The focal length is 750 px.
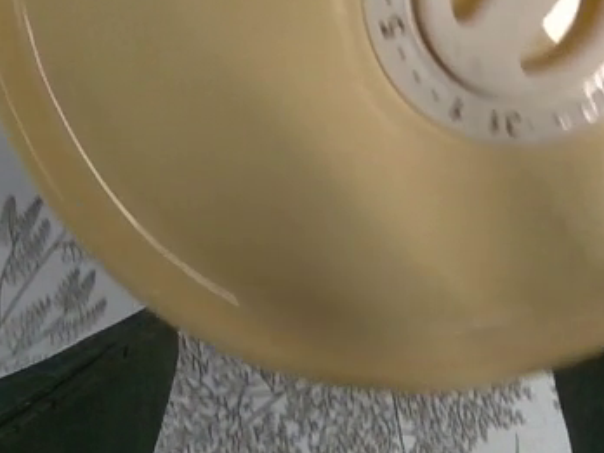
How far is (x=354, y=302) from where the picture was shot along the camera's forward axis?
0.10 m

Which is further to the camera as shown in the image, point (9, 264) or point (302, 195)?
point (9, 264)

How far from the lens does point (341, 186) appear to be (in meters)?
0.10

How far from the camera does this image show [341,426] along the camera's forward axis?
0.20m

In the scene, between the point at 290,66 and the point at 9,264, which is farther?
the point at 9,264

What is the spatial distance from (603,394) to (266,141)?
0.07 metres

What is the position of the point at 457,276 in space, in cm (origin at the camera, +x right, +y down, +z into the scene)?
(2.2, 0.7, 10.2)

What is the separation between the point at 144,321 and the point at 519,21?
0.291 ft

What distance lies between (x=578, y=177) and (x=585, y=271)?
13 mm

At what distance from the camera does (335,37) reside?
0.09 m

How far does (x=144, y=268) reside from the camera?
0.334 ft

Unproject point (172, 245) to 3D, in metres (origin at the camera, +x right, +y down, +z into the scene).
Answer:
(-0.017, 0.003, 0.101)

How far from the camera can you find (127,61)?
94 millimetres

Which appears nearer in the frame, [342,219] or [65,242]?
[342,219]

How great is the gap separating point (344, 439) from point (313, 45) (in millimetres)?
133

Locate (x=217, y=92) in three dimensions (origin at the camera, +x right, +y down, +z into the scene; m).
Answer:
(-0.010, -0.017, 0.095)

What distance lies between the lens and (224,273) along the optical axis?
0.336ft

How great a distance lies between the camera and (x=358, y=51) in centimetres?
9.5

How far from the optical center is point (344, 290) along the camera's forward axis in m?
0.10

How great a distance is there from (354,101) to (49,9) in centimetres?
3.8

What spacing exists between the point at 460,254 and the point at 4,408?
62 millimetres
